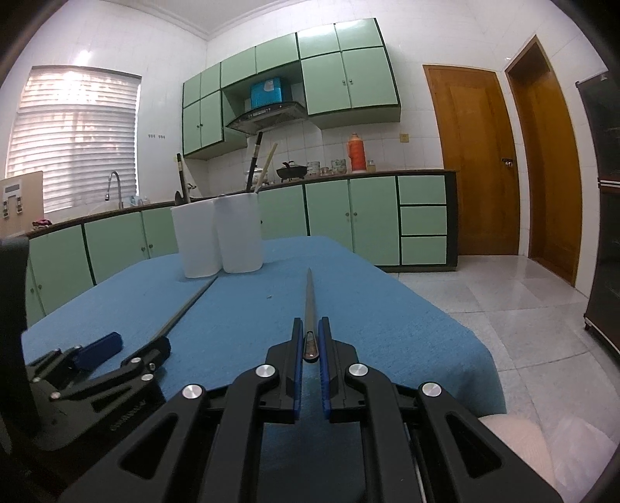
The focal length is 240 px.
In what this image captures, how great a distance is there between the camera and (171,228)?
1667 mm

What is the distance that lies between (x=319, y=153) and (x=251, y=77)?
1.12m

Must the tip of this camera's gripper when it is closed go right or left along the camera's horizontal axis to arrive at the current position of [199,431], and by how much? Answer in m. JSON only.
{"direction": "left", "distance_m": 0.034}

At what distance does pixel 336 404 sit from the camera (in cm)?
6.4

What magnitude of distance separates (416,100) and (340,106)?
0.87 meters

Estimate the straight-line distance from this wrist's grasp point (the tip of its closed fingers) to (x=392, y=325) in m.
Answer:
0.07

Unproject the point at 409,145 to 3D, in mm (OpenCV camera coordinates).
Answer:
(957, -1142, 1951)

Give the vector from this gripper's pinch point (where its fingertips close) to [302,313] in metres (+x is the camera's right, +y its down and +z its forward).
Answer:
(-0.007, 0.008, 0.080)

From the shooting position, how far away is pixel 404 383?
112mm

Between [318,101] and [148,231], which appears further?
[318,101]

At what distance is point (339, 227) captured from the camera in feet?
6.09

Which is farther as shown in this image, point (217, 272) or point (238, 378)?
point (217, 272)

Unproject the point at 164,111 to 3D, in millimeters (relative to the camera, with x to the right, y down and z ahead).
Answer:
(-1650, -1731, 1901)

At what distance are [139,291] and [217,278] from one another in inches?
5.67

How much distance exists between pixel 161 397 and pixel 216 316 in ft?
0.42

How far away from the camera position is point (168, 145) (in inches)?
81.38

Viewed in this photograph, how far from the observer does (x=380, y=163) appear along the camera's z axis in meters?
2.10

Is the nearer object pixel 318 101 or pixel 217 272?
pixel 217 272

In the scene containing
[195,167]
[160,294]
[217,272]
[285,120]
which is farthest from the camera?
[195,167]

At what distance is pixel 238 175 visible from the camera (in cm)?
262.3

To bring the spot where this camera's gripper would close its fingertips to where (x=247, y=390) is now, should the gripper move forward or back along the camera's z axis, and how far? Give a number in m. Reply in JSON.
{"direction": "back", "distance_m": 0.063}

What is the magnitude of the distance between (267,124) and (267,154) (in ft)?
1.18

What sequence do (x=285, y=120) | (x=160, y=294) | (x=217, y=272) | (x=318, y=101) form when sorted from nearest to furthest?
(x=160, y=294)
(x=217, y=272)
(x=318, y=101)
(x=285, y=120)

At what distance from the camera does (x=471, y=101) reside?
155.3cm

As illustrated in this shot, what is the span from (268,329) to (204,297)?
0.12 metres

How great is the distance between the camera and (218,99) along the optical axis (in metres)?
1.96

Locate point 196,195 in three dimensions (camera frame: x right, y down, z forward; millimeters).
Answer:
(-1356, -821, 2533)
